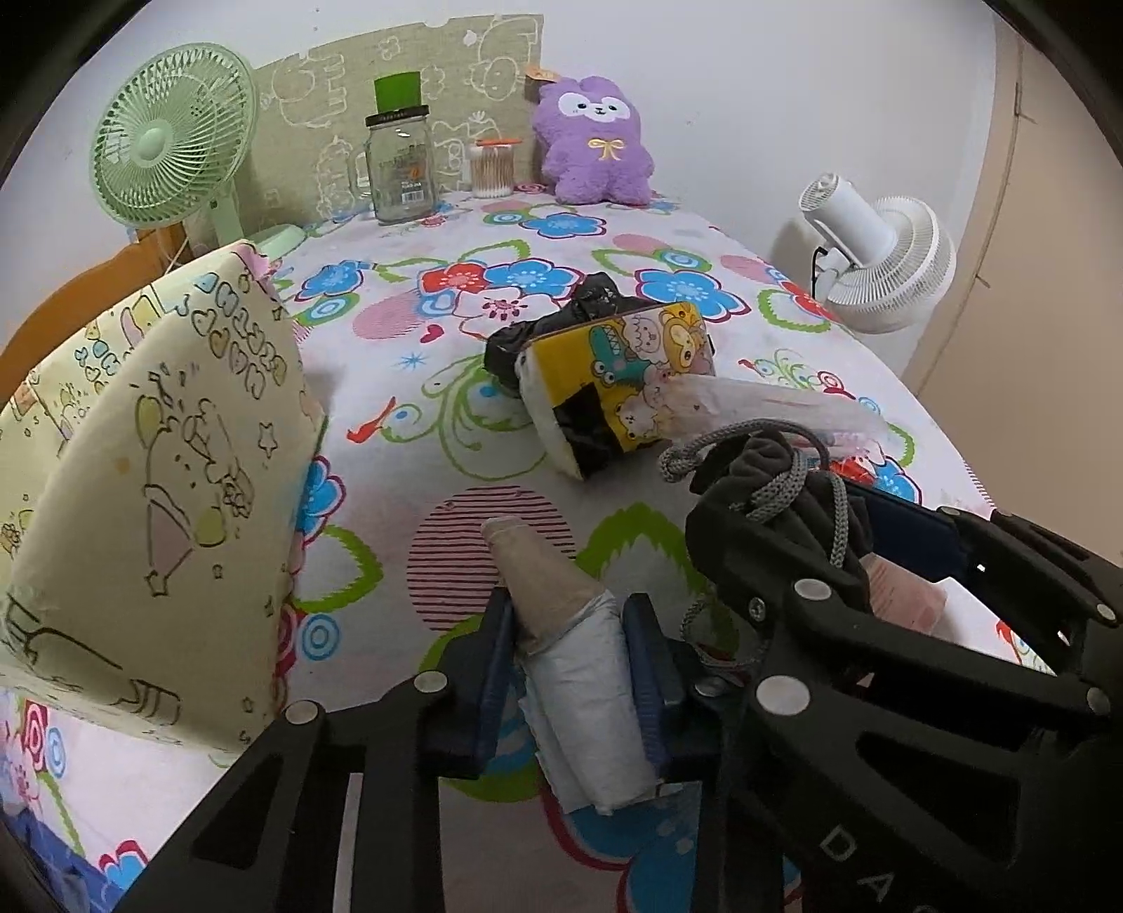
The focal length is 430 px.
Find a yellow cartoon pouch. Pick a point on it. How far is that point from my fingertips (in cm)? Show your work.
Where the fingertips would meet: pixel (565, 603), depth ≈ 13.1 cm
Yellow cartoon pouch: pixel (590, 381), depth ≈ 14.1 cm
Ahead = object depth − fingertip depth = 14.1 − 13.1 = 1.0 cm
Right of the fingertips ≈ 0.8 cm
Down from the fingertips ≈ -7.1 cm
Total distance = √(ahead² + right² + down²) = √(1.0² + 0.8² + (-7.1)²) = 7.2 cm
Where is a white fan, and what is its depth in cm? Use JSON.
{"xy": [886, 267], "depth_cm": 46.0}
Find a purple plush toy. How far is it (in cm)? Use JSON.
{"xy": [587, 125], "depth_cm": 36.6}
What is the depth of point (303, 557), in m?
0.137
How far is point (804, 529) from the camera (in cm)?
9.6
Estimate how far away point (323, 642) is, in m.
0.118
